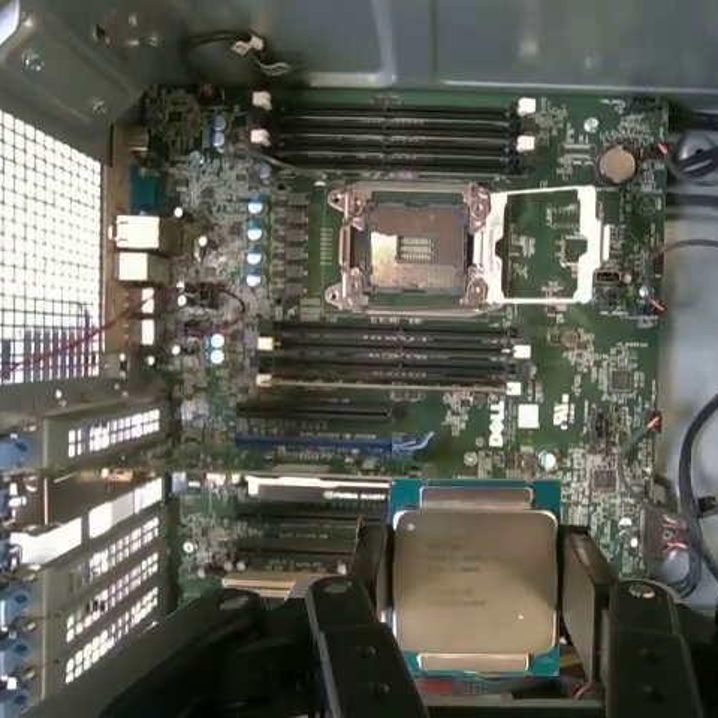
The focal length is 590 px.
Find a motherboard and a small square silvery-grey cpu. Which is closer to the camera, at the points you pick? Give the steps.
Motherboard: at (416, 277), depth ≈ 34.2 cm
Small square silvery-grey cpu: at (476, 572), depth ≈ 15.5 cm
Compare the depths: 15.5 < 34.2
Answer: small square silvery-grey cpu
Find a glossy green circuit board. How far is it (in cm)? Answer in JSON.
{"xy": [579, 400], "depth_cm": 34.7}
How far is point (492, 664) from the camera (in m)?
0.155
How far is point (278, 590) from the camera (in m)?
0.338
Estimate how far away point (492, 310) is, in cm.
34.2
